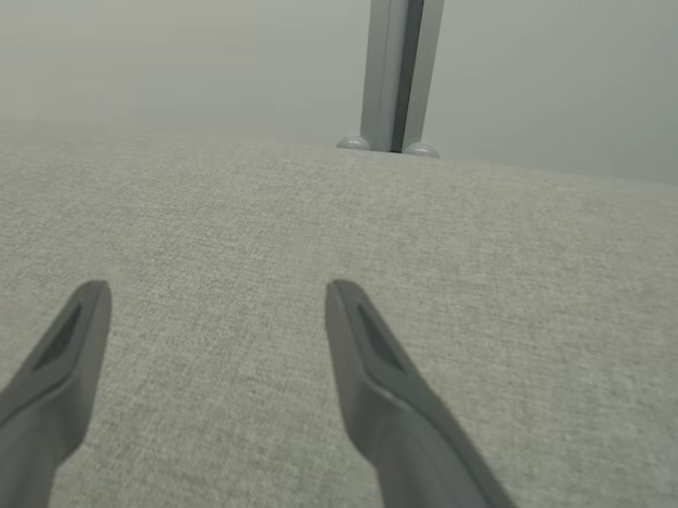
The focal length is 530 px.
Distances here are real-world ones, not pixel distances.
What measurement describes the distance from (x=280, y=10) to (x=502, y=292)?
1.577 ft

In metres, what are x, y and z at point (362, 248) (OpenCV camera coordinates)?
(0.007, -0.002, 0.193)

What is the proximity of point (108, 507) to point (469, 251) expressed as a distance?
141mm

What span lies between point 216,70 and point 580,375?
21.94 inches

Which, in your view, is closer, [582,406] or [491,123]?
[582,406]

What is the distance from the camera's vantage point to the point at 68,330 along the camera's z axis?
3.28 inches

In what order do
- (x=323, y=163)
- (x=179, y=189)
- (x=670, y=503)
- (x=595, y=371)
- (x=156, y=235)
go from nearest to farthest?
(x=670, y=503) < (x=595, y=371) < (x=156, y=235) < (x=179, y=189) < (x=323, y=163)

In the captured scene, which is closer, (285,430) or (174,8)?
(285,430)

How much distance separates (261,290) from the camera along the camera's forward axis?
0.545 ft

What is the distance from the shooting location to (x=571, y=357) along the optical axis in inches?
6.09

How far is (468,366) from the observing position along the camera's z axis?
0.482 feet

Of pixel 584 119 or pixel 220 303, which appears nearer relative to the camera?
pixel 220 303

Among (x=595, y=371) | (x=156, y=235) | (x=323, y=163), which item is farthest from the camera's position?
(x=323, y=163)

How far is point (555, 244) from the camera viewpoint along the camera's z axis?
0.681 feet

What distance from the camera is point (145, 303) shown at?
0.510ft

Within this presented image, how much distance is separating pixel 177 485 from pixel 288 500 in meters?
0.02

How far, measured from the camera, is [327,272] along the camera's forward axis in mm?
178

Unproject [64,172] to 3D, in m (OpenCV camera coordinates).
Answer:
(-0.132, -0.040, 0.239)

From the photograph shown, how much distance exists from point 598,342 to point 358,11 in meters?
0.48

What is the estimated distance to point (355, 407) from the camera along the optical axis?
84 mm

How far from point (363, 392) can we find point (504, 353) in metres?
0.08

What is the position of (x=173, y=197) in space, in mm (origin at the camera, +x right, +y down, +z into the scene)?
(-70, -24, 220)

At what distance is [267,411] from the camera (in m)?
0.13
